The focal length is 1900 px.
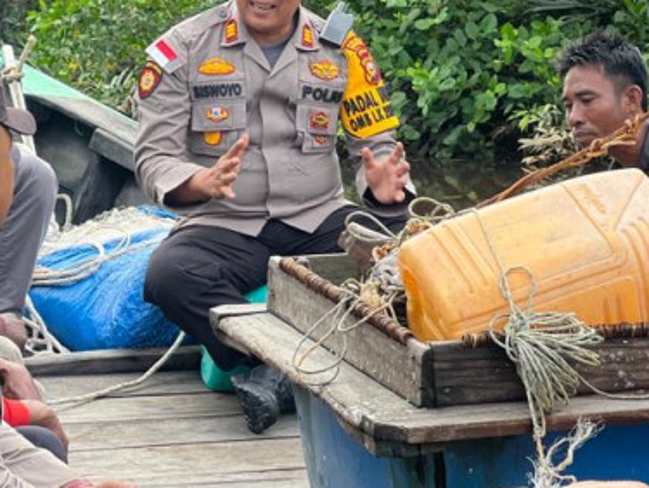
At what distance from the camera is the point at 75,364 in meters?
6.43

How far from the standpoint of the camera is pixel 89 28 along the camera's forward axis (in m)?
10.6

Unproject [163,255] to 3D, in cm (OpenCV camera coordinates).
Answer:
(-51, 4, 598)

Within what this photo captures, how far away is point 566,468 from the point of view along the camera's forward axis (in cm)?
345

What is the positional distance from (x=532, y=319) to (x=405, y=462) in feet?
1.41

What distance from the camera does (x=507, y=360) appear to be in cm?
340

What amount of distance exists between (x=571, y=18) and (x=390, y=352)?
21.5 feet

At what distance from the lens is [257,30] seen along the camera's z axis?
610 centimetres

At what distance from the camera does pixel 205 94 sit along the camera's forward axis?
6.04 metres

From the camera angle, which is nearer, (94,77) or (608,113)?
(608,113)

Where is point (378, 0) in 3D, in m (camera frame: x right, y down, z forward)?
(0.27, -1.23, 9.62)

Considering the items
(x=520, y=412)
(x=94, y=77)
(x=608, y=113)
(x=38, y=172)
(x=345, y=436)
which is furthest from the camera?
(x=94, y=77)

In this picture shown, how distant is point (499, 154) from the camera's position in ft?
34.5

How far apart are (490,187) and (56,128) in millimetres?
2668

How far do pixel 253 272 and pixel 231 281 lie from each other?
8 cm

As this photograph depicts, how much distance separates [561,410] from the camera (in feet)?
11.0

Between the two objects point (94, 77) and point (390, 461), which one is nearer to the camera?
point (390, 461)

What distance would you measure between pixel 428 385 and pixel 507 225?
0.35m

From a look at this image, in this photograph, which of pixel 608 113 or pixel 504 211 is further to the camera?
pixel 608 113

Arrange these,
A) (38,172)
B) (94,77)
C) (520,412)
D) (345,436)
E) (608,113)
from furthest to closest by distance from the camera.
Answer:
1. (94,77)
2. (38,172)
3. (608,113)
4. (345,436)
5. (520,412)

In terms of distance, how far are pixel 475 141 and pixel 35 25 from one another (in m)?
2.64

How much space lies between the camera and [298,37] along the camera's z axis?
20.3 ft

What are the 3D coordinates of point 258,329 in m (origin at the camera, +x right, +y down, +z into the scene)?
(-0.15, 0.19, 4.18)
